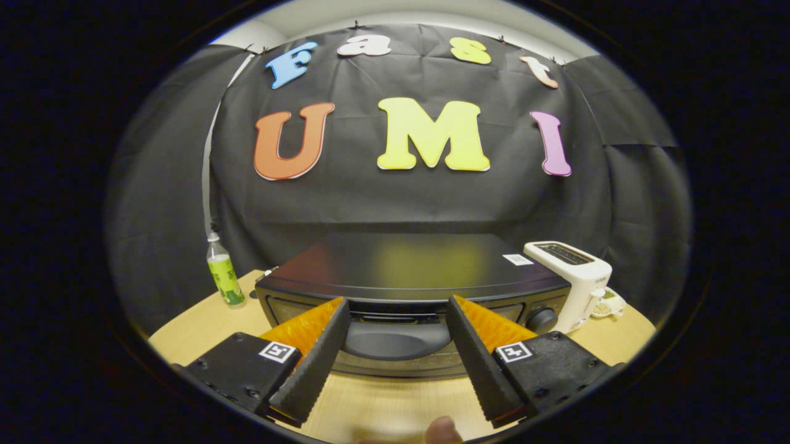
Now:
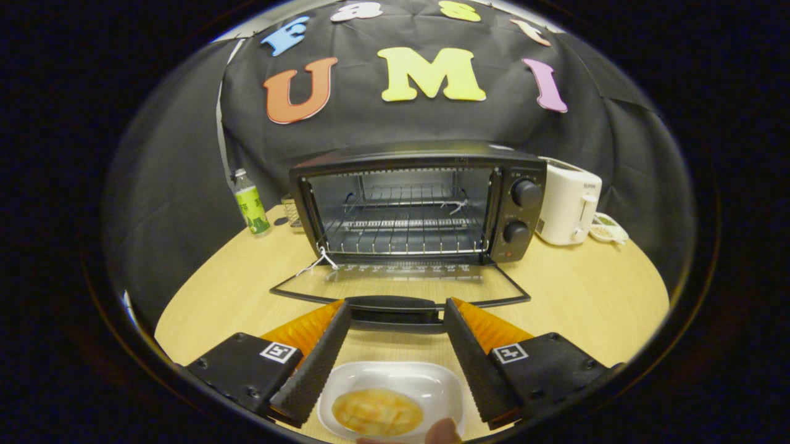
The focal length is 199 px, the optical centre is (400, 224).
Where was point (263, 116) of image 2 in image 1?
[249, 165]
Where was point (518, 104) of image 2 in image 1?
[522, 173]
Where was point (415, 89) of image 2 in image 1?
[414, 155]
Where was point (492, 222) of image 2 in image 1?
hidden
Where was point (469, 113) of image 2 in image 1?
[470, 187]
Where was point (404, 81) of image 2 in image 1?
[403, 144]
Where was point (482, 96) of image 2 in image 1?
[486, 165]
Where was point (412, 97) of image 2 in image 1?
[410, 166]
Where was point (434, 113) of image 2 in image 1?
[433, 187]
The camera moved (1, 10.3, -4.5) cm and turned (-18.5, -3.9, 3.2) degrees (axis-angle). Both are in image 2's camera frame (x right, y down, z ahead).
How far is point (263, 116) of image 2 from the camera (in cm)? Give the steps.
Match in image 1: (249, 165)
Lens distortion: too large to triangulate
Depth by eye ~ 48.3 cm
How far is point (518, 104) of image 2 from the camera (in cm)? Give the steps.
Match in image 1: (522, 173)
Lens distortion: too large to triangulate
Depth by eye ~ 45.1 cm
